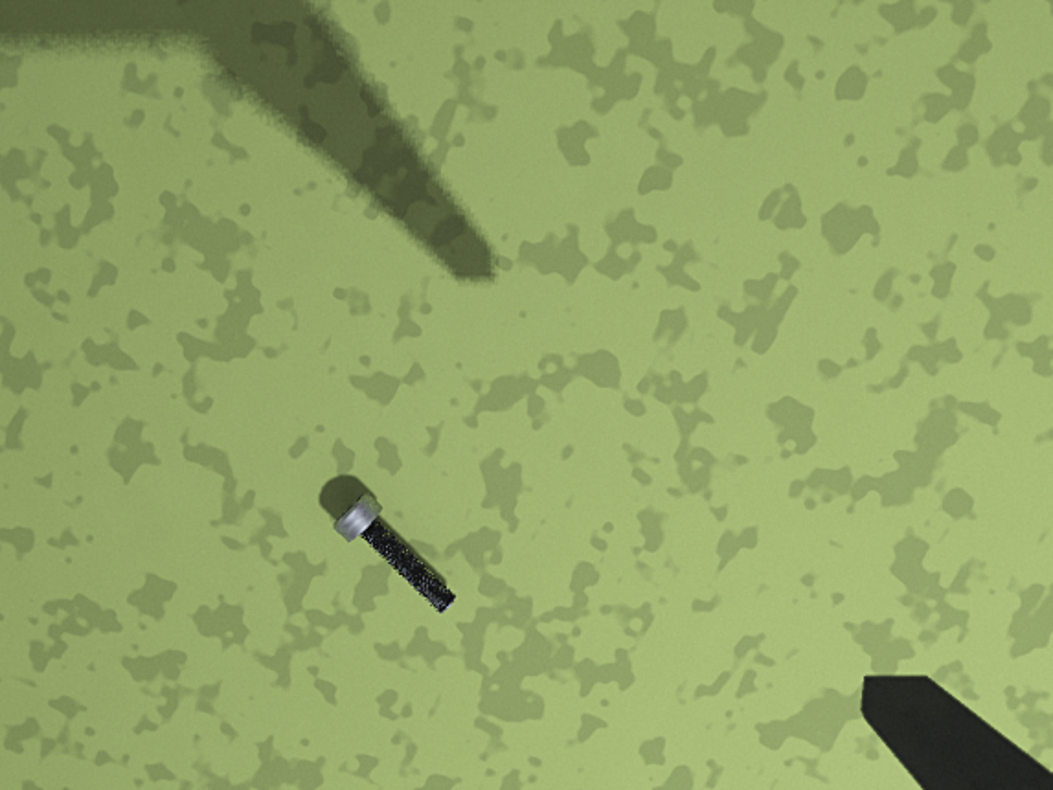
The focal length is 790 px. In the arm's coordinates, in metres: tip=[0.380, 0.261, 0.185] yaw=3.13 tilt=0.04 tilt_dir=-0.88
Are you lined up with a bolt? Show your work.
Bolt: at (392, 550)
Spot straight below the gripper: (447, 488)
Gap right in the picture ≈ -0.013 m
Gap up in the picture ≈ -0.012 m
Picture right, in the arm's axes = (cos(yaw), sin(yaw)) = (cos(3.13), sin(3.13)) = (-1.000, 0.012)
Picture up, in the arm's axes = (-sin(yaw), cos(yaw)) = (-0.012, -1.000)
Move = gap right × picture right + gap up × picture up = -0.013 × (-1.000, 0.012) + (-0.012) × (-0.012, -1.000) = (0.013, 0.012) m
Goal = tip + move = (0.380, 0.261) + (0.013, 0.012) = (0.393, 0.273) m
Length of the move = √(0.013² + 0.012²) = 0.018 m
Lined up (within 0.02 m)? 0.018 < 0.02, so yes
